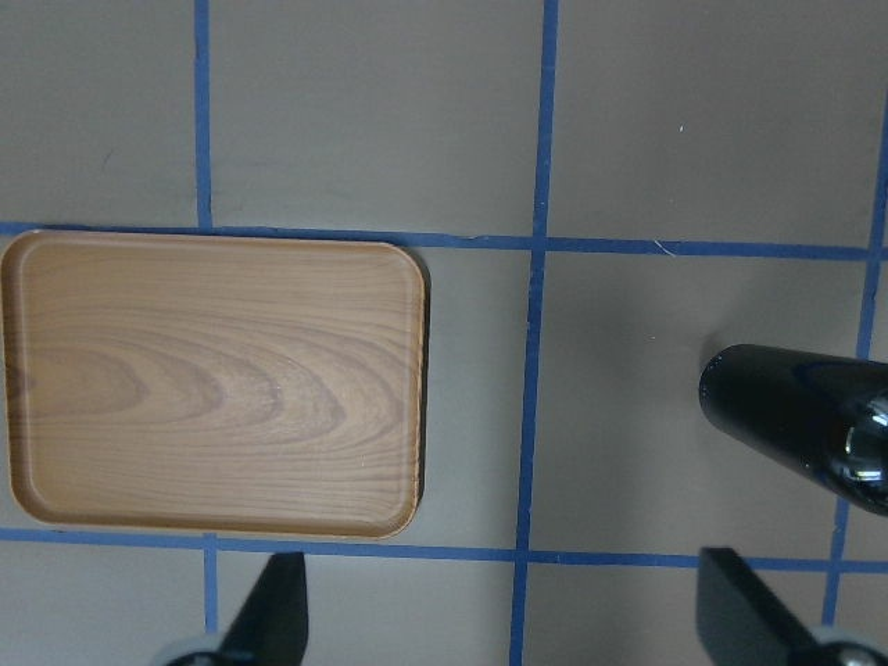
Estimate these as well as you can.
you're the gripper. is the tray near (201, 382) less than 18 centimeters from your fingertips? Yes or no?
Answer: no
